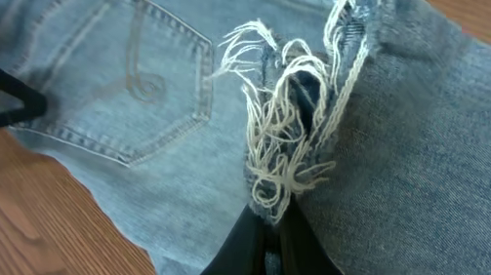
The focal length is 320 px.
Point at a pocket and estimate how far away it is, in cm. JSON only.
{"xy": [125, 84], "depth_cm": 24.6}
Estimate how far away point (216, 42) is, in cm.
24.4
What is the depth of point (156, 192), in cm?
21.3
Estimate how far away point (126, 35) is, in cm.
25.9
